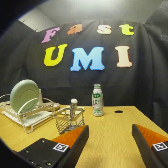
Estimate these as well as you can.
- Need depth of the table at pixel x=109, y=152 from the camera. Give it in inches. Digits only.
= 5.6
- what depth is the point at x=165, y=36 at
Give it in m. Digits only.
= 0.443
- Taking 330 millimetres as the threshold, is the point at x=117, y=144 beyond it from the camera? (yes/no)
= no
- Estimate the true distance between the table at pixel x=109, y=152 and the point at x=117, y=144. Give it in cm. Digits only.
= 4.1
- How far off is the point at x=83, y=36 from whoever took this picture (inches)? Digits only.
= 37.5
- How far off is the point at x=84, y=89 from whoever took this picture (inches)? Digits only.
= 34.3
